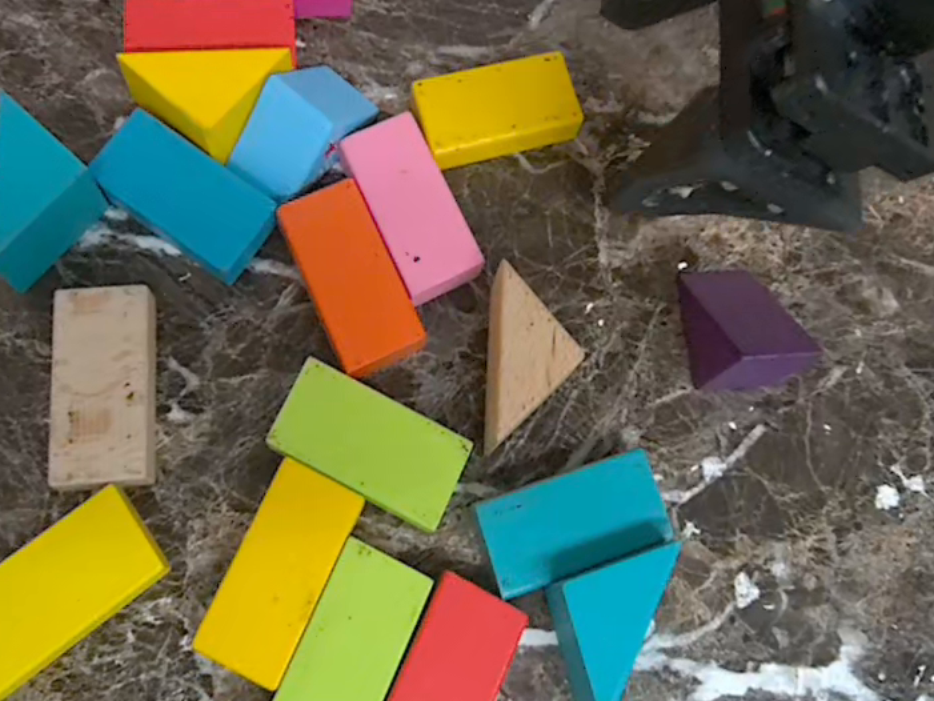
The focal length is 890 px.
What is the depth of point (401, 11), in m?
0.351
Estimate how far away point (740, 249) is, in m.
0.339
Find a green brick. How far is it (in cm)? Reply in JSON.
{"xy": [343, 663], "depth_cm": 26.7}
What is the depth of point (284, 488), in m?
0.280
